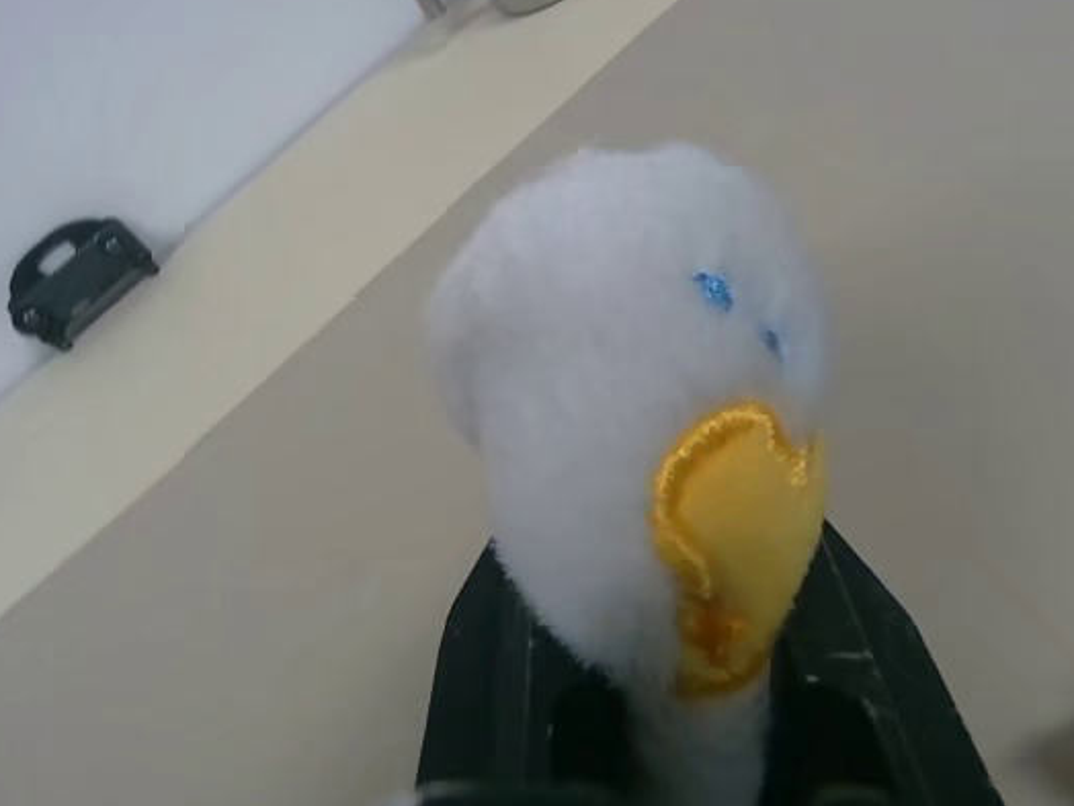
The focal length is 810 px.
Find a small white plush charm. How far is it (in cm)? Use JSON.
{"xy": [626, 318], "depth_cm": 6.3}
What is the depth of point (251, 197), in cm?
49.0
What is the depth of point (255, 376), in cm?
35.1
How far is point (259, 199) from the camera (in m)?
0.483
